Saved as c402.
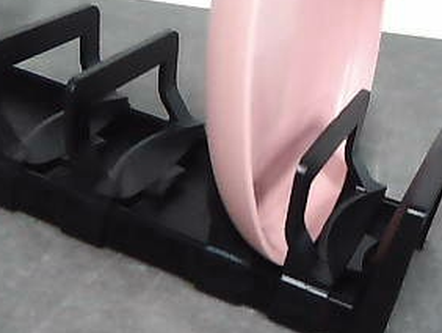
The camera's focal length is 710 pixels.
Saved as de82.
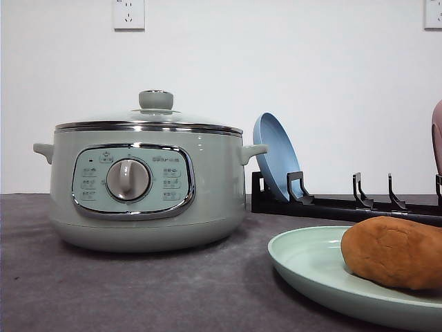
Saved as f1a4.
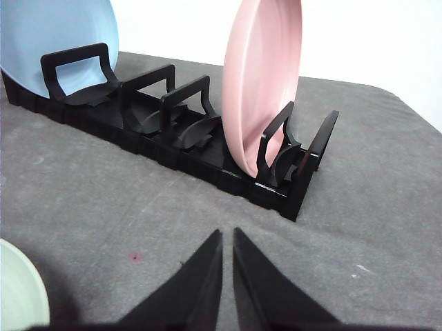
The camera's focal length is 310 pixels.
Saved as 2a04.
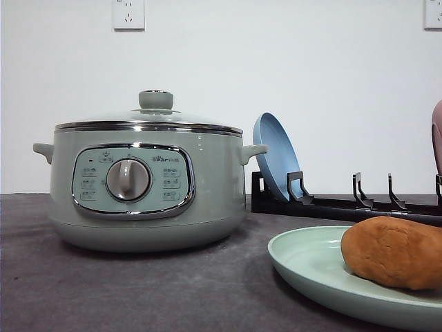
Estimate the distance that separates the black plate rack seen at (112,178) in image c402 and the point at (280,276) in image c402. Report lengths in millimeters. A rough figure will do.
102 millimetres.
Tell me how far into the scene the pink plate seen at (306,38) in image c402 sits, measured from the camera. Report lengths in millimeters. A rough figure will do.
378 millimetres.
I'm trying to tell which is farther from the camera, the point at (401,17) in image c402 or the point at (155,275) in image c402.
The point at (401,17) in image c402.
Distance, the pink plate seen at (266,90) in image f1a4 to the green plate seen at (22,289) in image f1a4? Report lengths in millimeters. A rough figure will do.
305 millimetres.
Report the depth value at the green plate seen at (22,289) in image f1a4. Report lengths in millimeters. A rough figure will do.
195 millimetres.
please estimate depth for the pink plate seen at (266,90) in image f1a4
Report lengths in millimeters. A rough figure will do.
379 millimetres.
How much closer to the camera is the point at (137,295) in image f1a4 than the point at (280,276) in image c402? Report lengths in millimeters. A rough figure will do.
89 millimetres.
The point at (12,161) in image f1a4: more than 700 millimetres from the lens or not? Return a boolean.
False
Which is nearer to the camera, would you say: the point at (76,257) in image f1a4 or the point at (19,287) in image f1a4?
The point at (19,287) in image f1a4.
